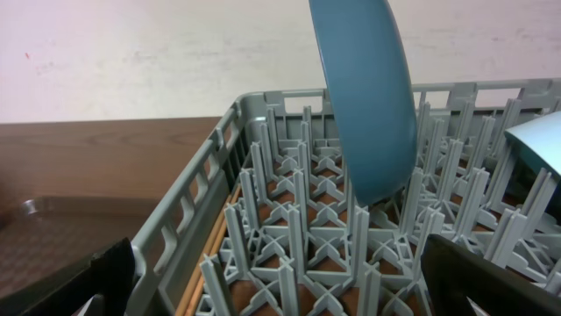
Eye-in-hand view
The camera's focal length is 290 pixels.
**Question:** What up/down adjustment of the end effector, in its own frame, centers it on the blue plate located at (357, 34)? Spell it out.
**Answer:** Up seven centimetres

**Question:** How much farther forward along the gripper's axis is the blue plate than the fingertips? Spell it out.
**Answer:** Eleven centimetres

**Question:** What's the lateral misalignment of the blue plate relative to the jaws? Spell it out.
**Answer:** Right five centimetres

